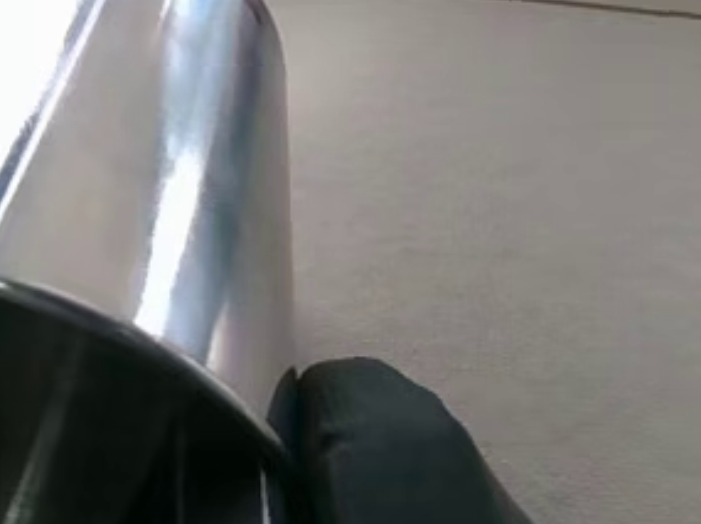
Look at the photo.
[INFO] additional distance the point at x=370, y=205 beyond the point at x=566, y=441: 3 cm
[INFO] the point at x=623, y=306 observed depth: 15 cm
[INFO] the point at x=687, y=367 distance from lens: 14 cm
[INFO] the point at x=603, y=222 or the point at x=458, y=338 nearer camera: the point at x=458, y=338
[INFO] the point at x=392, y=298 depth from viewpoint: 15 cm
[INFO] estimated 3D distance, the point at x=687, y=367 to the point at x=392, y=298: 4 cm
